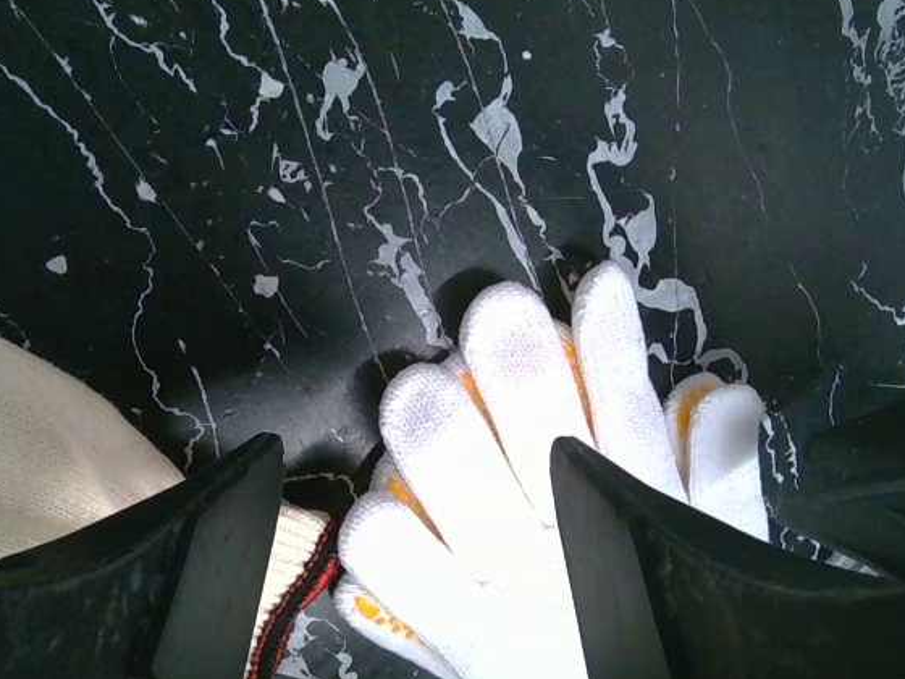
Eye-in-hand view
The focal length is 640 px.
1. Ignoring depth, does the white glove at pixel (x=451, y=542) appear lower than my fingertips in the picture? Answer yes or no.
yes
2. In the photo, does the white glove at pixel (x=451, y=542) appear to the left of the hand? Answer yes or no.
no
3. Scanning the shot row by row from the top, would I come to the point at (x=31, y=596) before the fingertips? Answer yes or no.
no
